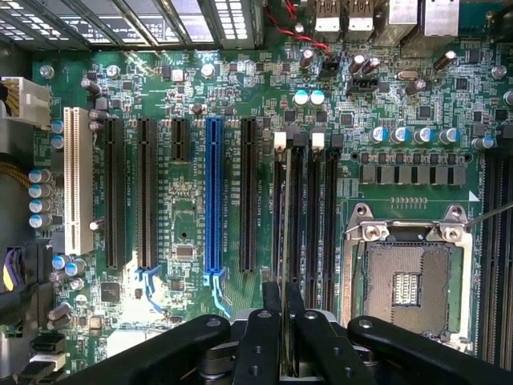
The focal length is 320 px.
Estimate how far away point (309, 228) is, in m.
0.188
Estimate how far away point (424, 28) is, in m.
0.155
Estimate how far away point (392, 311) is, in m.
0.188
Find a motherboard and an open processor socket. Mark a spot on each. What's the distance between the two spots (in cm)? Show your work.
Motherboard: pixel (183, 97), depth ≈ 19.1 cm
Open processor socket: pixel (405, 284), depth ≈ 18.8 cm
Gap across the image ≈ 17.4 cm
Depth gap = 19.1 - 18.8 = 0.3 cm
Total distance = √(gap across the image² + depth gap²) = √(17.4² + 0.3²) = 17.4 cm
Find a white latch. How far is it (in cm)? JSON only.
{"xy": [280, 140], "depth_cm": 17.1}
